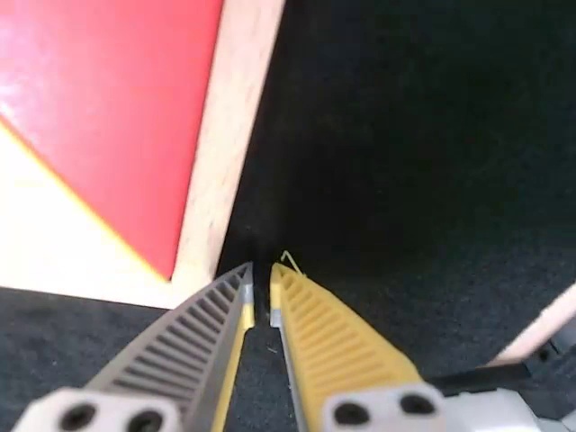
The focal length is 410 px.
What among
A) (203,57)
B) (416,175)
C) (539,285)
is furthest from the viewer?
(539,285)

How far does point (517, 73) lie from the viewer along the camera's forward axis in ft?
0.293

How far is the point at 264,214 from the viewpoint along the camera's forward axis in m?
0.107

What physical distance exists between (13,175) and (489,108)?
11.1 centimetres

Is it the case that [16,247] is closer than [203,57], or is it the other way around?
[203,57]

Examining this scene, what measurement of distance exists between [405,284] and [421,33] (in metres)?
0.073

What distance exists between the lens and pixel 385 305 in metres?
0.129

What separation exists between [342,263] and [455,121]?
0.049m

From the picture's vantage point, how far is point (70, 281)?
0.116 meters

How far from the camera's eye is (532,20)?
0.273ft

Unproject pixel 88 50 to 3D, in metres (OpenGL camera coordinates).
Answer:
(-0.037, 0.031, -0.080)

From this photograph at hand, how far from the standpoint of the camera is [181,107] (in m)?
0.088

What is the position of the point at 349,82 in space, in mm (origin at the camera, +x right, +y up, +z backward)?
(15, 27, -87)

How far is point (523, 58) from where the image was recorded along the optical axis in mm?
88

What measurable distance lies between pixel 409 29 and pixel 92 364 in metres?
0.137

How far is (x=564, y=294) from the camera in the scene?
13.1 cm

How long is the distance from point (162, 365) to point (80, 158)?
0.049 m

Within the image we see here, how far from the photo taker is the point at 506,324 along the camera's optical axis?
136 mm

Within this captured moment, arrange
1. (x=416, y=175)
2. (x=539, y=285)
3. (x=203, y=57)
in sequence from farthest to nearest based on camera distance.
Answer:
(x=539, y=285) → (x=416, y=175) → (x=203, y=57)

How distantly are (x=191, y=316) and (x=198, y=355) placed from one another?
0.52 inches

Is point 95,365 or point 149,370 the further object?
point 95,365

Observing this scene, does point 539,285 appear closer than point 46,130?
No

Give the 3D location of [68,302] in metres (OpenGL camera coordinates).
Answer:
(-0.062, -0.027, -0.121)
